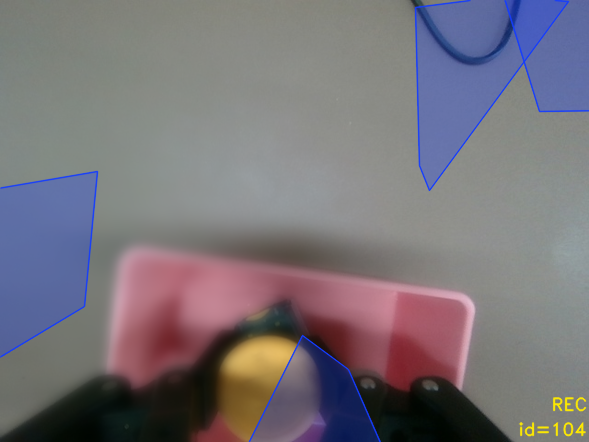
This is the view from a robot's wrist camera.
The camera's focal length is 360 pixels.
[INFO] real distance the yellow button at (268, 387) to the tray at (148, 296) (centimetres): 7.0
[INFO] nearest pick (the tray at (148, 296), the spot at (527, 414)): tray at (148, 296)
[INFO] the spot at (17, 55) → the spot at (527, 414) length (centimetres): 37.4
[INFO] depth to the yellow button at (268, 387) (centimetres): 12.8
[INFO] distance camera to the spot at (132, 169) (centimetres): 20.7
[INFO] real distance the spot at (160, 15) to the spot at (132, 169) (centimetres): 9.3
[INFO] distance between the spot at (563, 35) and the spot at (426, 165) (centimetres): 12.0
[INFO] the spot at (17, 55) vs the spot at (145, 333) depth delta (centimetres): 4.0
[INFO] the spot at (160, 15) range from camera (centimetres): 20.8
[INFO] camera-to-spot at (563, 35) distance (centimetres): 22.1
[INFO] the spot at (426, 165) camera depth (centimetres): 21.6
